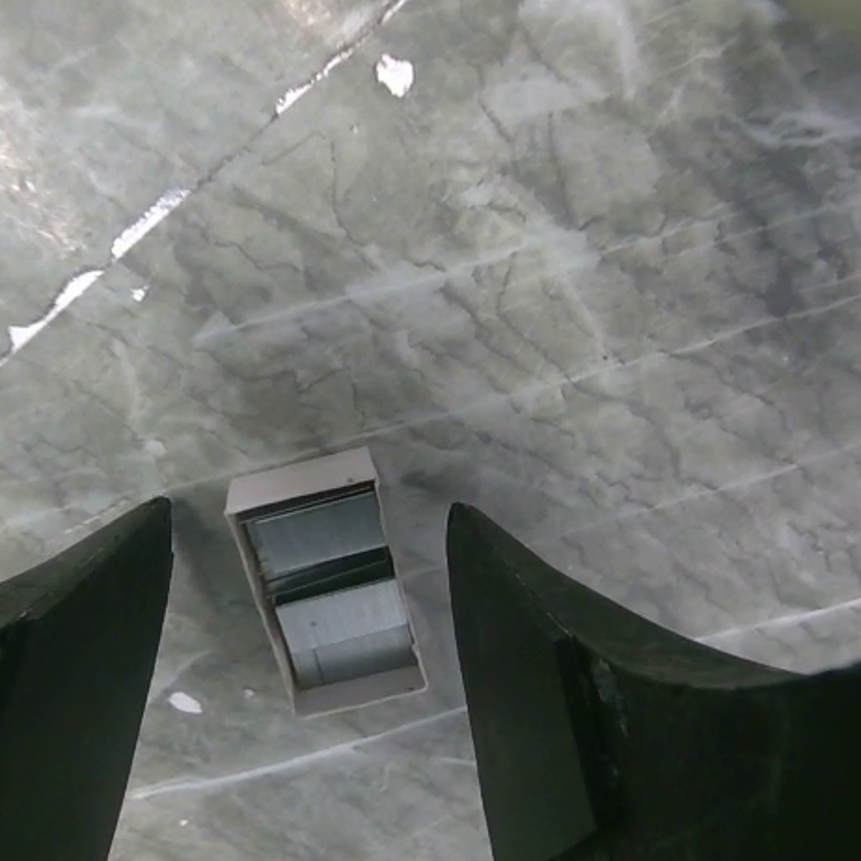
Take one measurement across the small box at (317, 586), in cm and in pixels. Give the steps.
Real size ≈ 3.0 cm
Endpoints: (256, 602), (394, 568)
Apparent size = √((394 − 256)² + (602 − 568)²) = 142 px
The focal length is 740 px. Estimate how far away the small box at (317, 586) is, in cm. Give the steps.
Depth = focal length × real size ÷ apparent size = 740 × 3.0 ÷ 142 = 15.6 cm
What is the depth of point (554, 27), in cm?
12.6
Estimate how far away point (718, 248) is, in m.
0.141
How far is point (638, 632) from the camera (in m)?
0.083
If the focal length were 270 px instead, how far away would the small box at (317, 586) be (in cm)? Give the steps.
Depth = focal length × real size ÷ apparent size = 270 × 3.0 ÷ 142 = 5.7 cm
